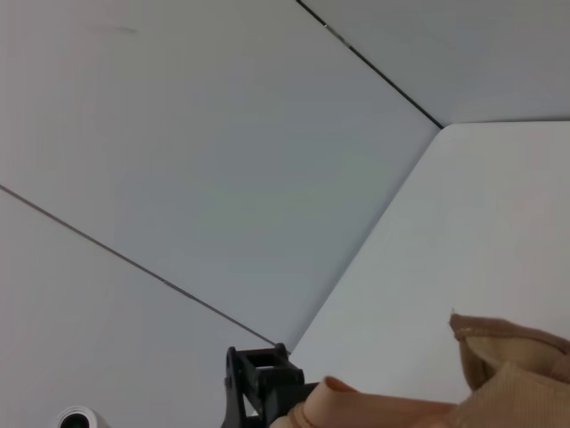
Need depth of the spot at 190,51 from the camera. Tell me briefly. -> Its depth is about 68.6 centimetres.
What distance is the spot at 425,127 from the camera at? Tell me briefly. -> It's 80.3 centimetres away.
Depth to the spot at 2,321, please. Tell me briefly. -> Depth: 66.2 centimetres.
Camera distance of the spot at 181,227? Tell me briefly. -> 71.5 centimetres, roughly.
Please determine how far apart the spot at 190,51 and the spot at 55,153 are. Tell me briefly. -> 20.7 centimetres
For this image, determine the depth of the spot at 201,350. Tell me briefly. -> It's roughly 75.0 centimetres from the lens.
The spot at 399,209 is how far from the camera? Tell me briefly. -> Somewhere near 75.8 centimetres.
